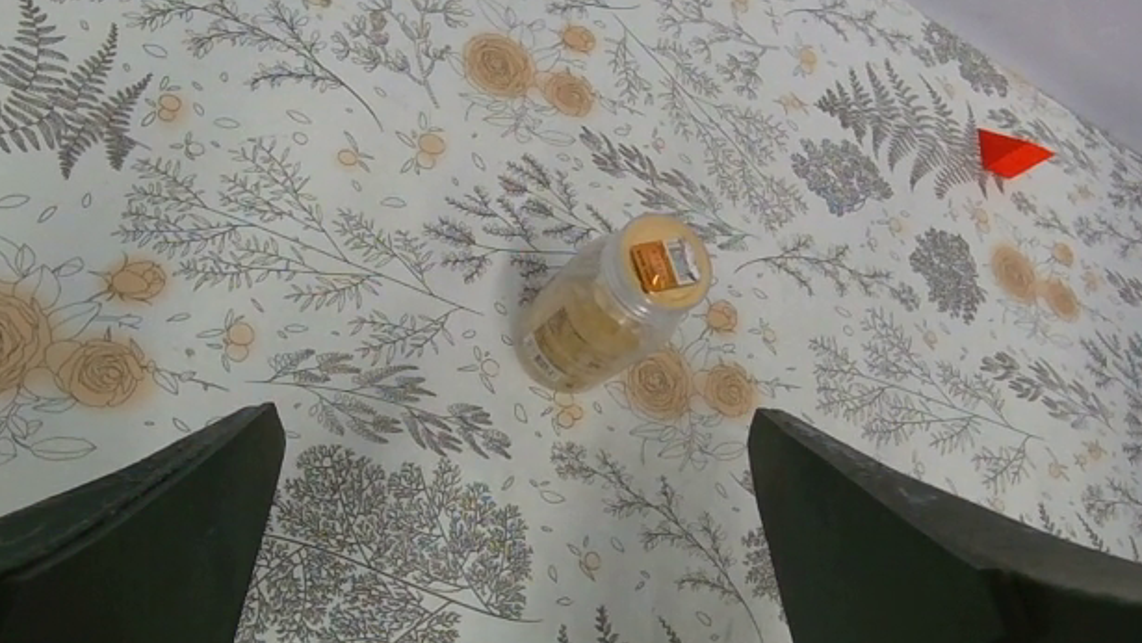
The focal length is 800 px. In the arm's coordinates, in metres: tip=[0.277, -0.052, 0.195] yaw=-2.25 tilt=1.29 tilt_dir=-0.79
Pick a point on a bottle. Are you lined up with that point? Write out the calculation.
Bottle: pixel (609, 307)
Where the gripper would land if lowered straight down: (342, 544)
Offset right in the image ≈ 0.075 m
Offset up in the image ≈ 0.079 m
Image right, in the arm's axes = (cos(yaw), sin(yaw)) = (cos(-2.25), sin(-2.25)) = (-0.628, -0.778)
Image up, in the arm's axes = (-sin(yaw), cos(yaw)) = (0.778, -0.628)
Move = offset right × image right + offset up × image up = 0.075 × (-0.628, -0.778) + 0.079 × (0.778, -0.628) = (0.014, -0.108) m
Target = tip + move = (0.277, -0.052) + (0.014, -0.108) = (0.291, -0.160) m
Length of the move = √(0.014² + (-0.108)²) = 0.109 m
Lined up (within 0.02 m)? 0.109 ≥ 0.02, so no
